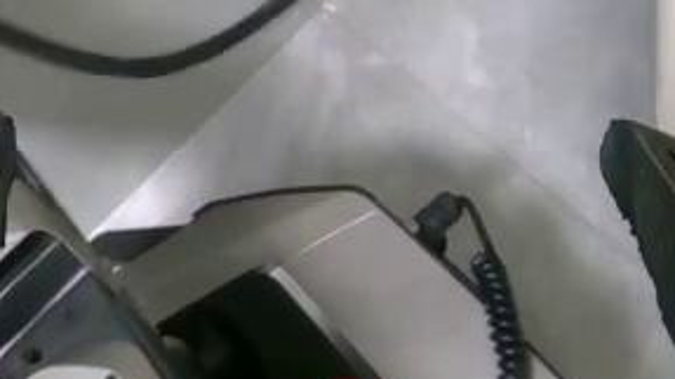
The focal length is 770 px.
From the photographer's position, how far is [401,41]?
0.957 m

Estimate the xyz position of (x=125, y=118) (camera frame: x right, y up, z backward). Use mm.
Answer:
(-261, 87, -930)

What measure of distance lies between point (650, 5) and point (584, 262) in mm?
296

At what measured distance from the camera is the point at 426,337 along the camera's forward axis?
22.89 inches

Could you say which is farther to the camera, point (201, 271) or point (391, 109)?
point (391, 109)

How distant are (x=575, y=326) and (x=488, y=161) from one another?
195 millimetres

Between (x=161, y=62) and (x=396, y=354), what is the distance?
1.608 ft

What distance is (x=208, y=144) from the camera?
1.021 m

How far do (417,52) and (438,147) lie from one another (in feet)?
0.418

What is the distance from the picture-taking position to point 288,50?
1017mm

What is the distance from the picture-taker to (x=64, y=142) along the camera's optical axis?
895 millimetres

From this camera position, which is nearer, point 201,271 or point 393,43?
point 201,271

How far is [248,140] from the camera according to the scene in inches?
39.38

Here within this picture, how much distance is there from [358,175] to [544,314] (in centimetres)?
25.9

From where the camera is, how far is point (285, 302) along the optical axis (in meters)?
0.606

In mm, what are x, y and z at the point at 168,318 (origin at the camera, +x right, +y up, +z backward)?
(-140, -107, -632)

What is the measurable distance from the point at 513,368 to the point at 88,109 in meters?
0.577

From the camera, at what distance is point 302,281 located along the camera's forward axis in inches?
24.41

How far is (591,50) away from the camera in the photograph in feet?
2.856

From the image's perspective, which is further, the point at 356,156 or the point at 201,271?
the point at 356,156

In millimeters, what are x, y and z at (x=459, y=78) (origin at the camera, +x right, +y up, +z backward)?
(140, 129, -914)
